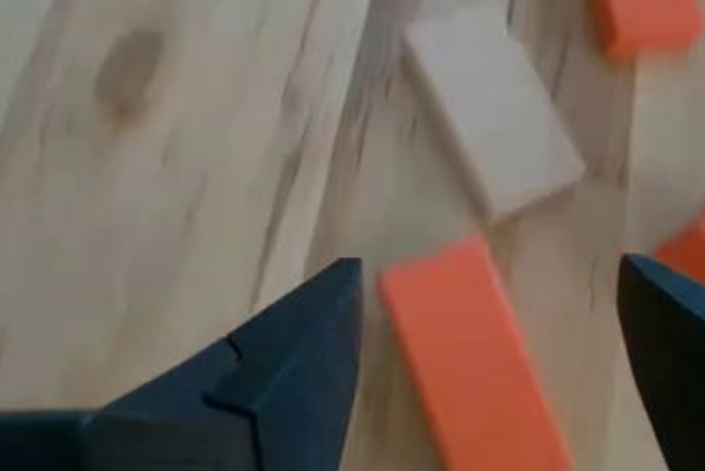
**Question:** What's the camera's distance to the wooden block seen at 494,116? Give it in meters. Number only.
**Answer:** 0.177

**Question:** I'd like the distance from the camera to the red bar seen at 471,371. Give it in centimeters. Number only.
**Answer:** 15.3

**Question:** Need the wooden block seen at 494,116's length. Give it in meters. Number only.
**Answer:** 0.061

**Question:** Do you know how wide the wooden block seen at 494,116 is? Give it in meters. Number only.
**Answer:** 0.033

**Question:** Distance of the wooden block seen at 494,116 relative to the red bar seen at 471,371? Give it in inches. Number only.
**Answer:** 2.7

